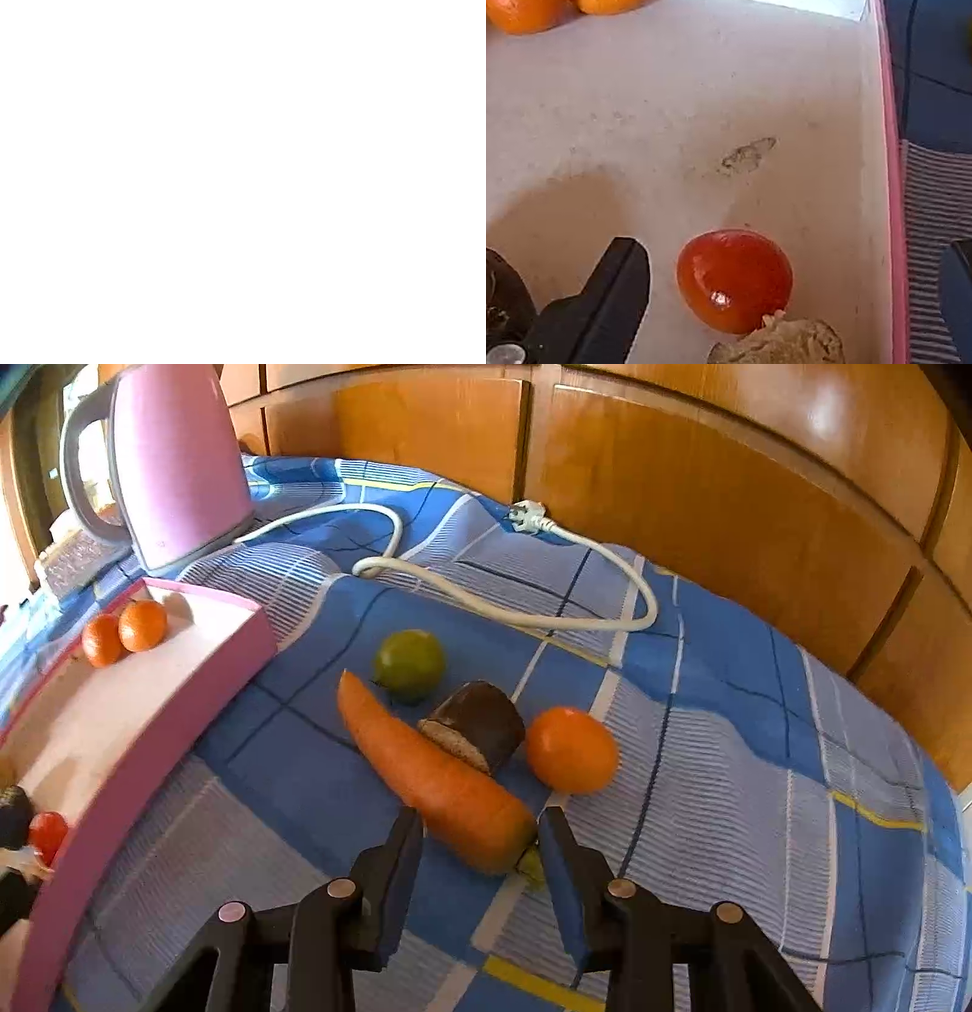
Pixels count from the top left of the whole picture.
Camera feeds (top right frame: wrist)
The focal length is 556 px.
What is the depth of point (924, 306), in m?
0.168
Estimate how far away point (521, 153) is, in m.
0.176
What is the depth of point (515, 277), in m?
0.125
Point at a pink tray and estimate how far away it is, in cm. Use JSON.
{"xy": [881, 106], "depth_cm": 18.9}
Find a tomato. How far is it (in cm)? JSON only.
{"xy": [732, 277], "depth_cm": 13.4}
